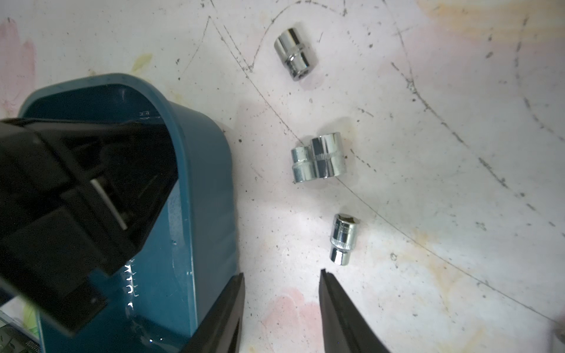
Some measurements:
The estimated depth of the box wall at (x=202, y=183) from the camera is 4.5 in.
From the lens, the surface at (x=494, y=224) is about 4.5 in away.
The distance between the camera and the surface at (x=260, y=123) comes out to 6.1 in.
Relative to the camera, the surface at (x=251, y=198) sits at a depth of 6.5 in.
From the lens, the surface at (x=388, y=269) is about 5.4 in away.
